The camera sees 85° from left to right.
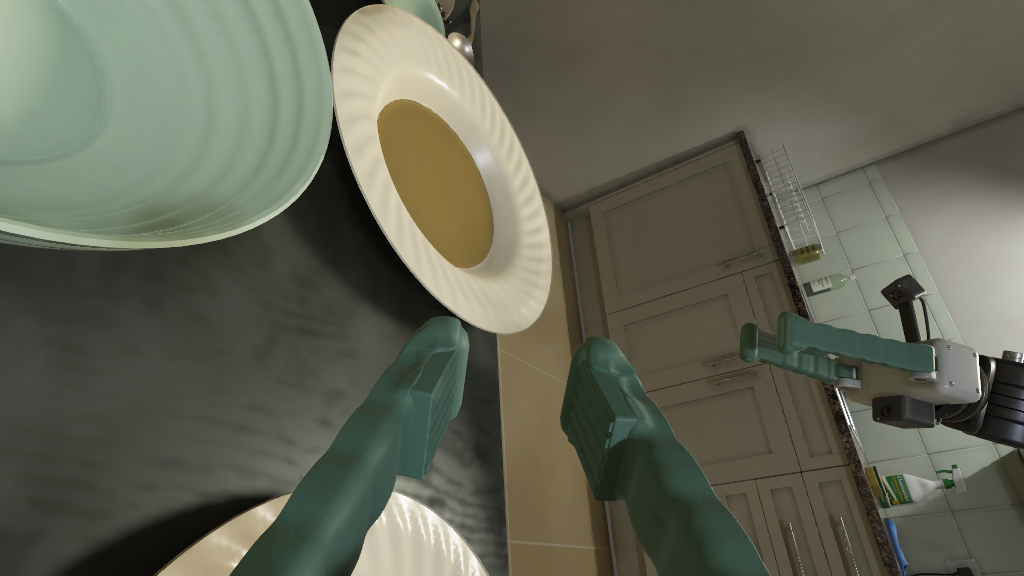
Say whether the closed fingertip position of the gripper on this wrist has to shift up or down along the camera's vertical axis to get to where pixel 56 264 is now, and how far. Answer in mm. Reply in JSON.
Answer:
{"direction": "up", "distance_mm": 36}

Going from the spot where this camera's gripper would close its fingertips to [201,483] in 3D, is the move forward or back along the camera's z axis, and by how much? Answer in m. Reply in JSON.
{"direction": "forward", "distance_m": 0.046}

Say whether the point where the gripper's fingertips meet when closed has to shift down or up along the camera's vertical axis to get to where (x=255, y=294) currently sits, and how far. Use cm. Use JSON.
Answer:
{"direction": "up", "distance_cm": 2.4}

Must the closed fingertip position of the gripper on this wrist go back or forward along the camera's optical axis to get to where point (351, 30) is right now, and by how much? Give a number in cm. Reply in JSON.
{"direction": "forward", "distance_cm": 17.9}

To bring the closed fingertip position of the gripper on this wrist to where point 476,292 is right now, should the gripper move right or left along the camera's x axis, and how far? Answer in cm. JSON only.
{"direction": "left", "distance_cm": 2.5}

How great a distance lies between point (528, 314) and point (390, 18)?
23.7cm

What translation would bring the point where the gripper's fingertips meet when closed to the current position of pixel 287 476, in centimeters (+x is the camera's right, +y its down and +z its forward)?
(-10.2, 5.7, 7.9)

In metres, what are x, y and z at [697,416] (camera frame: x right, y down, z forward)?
(0.690, 0.478, 2.092)

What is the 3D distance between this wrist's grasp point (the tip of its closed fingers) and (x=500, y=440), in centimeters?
24.5

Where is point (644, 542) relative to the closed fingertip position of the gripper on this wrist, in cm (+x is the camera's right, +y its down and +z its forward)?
(2.8, 2.9, -5.0)

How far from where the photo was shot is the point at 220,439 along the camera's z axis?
0.233 metres

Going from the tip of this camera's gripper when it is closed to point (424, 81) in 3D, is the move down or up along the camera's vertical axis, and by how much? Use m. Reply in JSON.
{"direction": "up", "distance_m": 0.188}

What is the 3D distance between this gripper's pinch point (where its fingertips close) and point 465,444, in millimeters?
211

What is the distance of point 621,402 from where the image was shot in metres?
0.143

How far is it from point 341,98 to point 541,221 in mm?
237

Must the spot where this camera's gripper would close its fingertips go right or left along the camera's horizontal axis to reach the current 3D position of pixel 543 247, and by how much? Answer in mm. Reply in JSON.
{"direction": "right", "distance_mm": 27}

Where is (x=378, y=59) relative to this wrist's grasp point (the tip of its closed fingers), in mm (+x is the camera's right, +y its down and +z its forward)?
(-90, -179, 199)

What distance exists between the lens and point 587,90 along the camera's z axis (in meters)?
2.177

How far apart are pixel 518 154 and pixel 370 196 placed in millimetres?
236

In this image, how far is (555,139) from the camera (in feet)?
7.870
